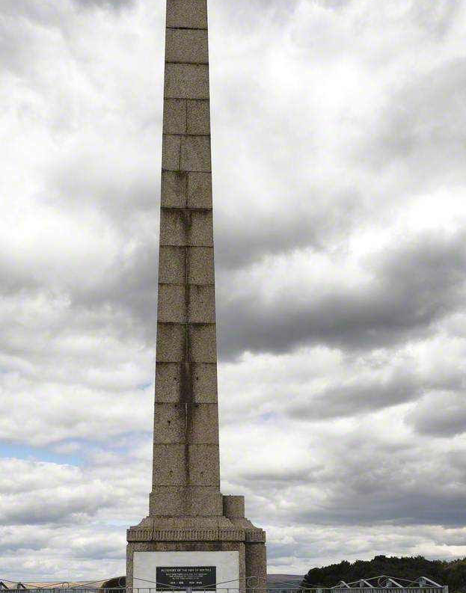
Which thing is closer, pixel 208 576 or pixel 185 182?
pixel 208 576

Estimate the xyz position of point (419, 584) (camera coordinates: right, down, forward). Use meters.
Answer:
(3.00, 4.63, 12.09)

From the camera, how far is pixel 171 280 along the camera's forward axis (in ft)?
50.8

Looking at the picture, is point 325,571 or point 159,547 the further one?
point 325,571

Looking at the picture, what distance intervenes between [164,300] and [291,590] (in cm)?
626

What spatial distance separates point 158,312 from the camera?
50.4 feet

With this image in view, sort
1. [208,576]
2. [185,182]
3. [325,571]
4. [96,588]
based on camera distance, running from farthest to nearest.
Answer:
[325,571] > [185,182] > [208,576] > [96,588]

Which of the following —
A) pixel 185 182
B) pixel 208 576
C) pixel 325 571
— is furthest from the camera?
pixel 325 571

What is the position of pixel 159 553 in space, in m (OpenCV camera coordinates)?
(-1.35, 4.74, 13.67)

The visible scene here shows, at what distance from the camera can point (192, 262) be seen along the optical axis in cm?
1561

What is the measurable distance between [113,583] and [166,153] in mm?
9047

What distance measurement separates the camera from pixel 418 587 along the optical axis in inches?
451

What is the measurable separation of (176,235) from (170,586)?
7059 mm

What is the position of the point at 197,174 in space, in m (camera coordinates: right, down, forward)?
(-0.75, -2.53, 16.13)

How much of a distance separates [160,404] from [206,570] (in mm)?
3281

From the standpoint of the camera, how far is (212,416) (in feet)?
48.6

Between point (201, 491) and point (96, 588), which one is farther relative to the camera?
point (201, 491)

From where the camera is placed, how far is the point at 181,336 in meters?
15.2

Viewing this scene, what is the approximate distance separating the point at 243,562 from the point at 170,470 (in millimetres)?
2223

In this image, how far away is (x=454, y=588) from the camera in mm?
39223

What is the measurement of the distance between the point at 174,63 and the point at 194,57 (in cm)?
46

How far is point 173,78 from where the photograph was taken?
1668 centimetres

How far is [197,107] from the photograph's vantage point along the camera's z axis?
1654cm
